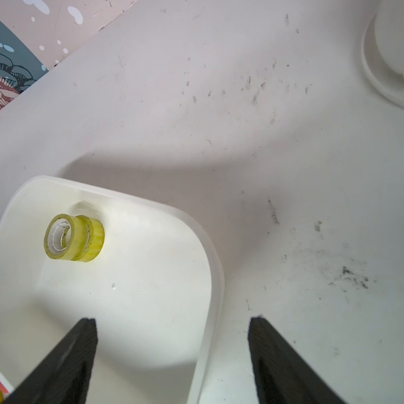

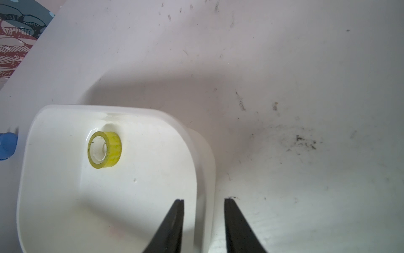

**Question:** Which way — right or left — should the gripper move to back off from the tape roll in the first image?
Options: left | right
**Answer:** right

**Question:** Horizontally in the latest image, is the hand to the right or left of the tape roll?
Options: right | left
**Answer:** right

